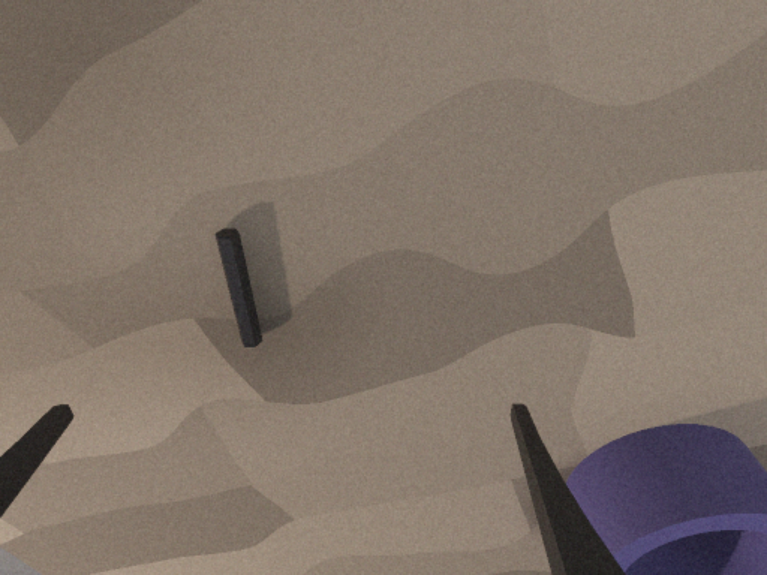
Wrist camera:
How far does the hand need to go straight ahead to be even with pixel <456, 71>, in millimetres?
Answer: 80
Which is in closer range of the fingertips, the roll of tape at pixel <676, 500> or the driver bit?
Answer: driver bit
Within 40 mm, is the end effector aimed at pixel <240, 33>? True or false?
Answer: false
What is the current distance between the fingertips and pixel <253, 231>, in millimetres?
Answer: 87
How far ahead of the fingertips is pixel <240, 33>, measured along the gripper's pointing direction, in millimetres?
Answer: 78
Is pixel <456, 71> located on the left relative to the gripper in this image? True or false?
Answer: false
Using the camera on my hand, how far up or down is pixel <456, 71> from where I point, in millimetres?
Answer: up: 67
